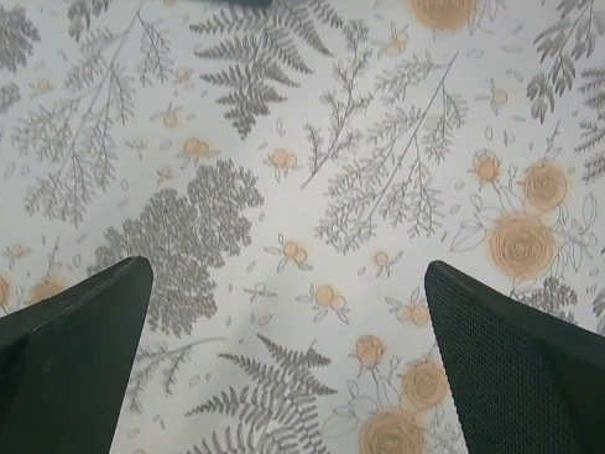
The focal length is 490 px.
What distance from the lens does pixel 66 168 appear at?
0.33 metres

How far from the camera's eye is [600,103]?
0.32 m

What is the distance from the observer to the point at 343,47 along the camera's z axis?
32.5 centimetres

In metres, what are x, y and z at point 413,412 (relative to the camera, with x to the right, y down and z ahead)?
(0.069, 0.115, 0.305)

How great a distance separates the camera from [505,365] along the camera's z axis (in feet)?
0.31

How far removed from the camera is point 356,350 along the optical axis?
309 mm

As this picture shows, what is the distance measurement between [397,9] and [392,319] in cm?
20.7

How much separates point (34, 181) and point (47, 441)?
28.3 cm

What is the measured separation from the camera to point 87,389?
10.6cm

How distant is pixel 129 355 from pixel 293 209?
0.19m

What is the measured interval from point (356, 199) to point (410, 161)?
0.04m

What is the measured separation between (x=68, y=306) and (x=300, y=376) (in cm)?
22.7

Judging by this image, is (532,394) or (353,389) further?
(353,389)

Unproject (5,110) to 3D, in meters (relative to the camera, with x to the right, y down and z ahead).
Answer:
(-0.210, -0.082, 0.331)

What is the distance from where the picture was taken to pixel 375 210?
0.32m

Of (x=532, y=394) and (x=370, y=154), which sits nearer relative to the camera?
(x=532, y=394)

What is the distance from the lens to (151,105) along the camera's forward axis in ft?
1.07

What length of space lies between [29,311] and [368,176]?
245 millimetres

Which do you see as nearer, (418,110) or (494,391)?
(494,391)

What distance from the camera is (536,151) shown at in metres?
0.32

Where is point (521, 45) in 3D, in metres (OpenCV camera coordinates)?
(0.146, -0.121, 0.321)
